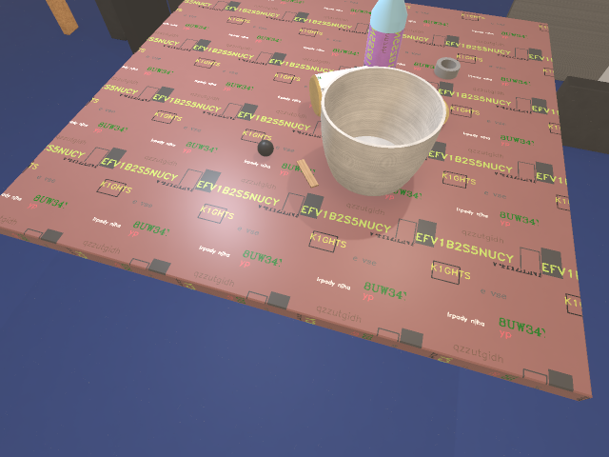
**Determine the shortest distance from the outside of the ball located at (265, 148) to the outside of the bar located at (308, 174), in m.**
roughly 0.044 meters

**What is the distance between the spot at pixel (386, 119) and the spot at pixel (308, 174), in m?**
roughly 0.171 meters

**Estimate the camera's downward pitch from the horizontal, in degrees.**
roughly 57°

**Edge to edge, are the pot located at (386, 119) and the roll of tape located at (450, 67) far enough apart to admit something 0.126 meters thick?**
yep

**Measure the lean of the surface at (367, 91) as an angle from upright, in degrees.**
roughly 5°

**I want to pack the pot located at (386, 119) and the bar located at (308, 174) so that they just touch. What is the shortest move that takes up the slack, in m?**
roughly 0.029 meters

